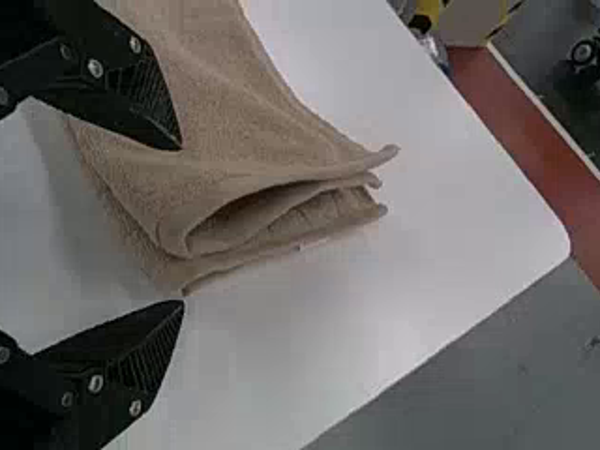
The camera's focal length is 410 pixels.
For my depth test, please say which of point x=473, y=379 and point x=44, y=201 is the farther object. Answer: Point x=473, y=379 lies farther out.
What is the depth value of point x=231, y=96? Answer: 11.3 inches from the camera.
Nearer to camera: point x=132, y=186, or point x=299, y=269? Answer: Point x=132, y=186 is closest.
